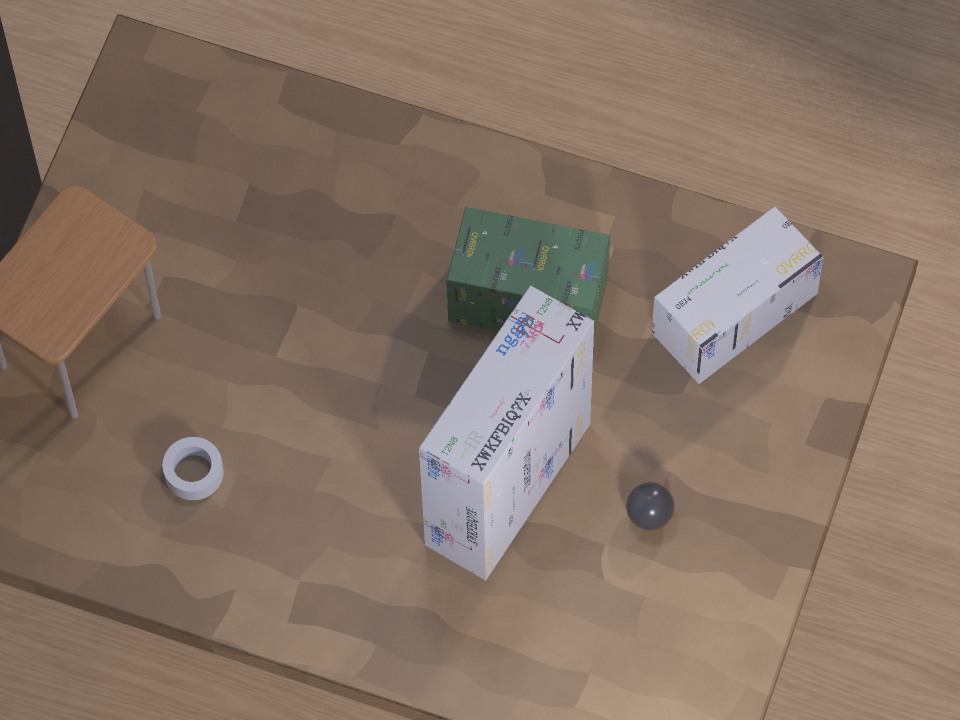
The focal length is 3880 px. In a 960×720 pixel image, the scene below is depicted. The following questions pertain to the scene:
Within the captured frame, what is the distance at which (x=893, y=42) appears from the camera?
13.414ft

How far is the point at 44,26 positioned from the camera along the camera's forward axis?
410.7 centimetres

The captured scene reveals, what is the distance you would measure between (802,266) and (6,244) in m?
0.911

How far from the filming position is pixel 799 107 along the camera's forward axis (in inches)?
159.75

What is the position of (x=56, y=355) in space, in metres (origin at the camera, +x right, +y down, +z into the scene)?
(-0.340, -0.004, 3.119)

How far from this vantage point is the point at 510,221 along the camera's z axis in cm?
322.4

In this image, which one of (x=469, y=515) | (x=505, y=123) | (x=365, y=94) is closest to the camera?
(x=469, y=515)

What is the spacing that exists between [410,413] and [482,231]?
16.4 cm

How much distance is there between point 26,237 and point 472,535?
1.443 ft

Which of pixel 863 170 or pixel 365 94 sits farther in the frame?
pixel 863 170

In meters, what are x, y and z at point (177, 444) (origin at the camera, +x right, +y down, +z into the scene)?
(-0.250, 0.070, 3.210)

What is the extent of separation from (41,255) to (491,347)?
39.1 centimetres

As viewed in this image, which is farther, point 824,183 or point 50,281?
point 824,183

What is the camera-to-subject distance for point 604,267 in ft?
10.582

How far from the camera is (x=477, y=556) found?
10.299 ft

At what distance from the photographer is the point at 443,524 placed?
312.1 centimetres

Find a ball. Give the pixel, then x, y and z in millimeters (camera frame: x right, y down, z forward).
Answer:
[650,506], at (139, 119, 3162)

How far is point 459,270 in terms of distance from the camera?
320.5 cm
